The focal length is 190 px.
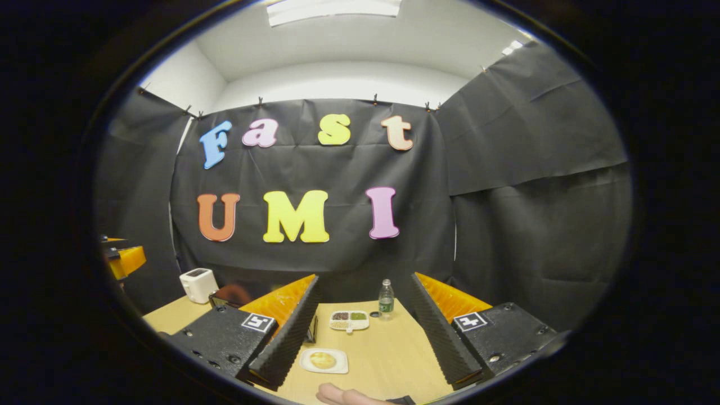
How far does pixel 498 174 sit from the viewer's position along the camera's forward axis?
65.3 cm

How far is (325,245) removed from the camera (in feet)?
3.01

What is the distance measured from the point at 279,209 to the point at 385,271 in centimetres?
70.0

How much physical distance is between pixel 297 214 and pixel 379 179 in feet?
1.67

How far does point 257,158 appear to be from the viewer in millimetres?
930

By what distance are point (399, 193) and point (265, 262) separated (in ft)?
2.85

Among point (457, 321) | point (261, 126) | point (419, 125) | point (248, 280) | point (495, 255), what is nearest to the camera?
point (457, 321)

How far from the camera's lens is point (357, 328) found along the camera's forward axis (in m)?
0.55

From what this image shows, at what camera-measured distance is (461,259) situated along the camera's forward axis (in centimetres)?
91.2

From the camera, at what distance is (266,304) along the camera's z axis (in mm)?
89

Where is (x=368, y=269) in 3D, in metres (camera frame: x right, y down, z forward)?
(0.037, 0.394, 0.930)

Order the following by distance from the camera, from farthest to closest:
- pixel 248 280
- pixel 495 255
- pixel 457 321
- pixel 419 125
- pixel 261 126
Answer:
pixel 419 125, pixel 261 126, pixel 248 280, pixel 495 255, pixel 457 321

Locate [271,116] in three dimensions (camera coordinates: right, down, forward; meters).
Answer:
(-0.617, -0.695, 0.978)

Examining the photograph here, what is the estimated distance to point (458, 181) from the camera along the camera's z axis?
96.8cm

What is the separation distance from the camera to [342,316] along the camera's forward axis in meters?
0.64

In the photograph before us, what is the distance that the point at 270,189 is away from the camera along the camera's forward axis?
3.010ft

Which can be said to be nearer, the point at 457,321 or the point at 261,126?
the point at 457,321

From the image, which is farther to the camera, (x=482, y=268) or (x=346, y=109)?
(x=346, y=109)

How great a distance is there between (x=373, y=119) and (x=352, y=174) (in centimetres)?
48.8

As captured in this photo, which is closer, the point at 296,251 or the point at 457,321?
the point at 457,321

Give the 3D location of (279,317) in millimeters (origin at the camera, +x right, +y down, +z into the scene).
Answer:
(-48, 73, 77)

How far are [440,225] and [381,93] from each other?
1.20m

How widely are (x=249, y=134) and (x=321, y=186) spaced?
0.64 meters
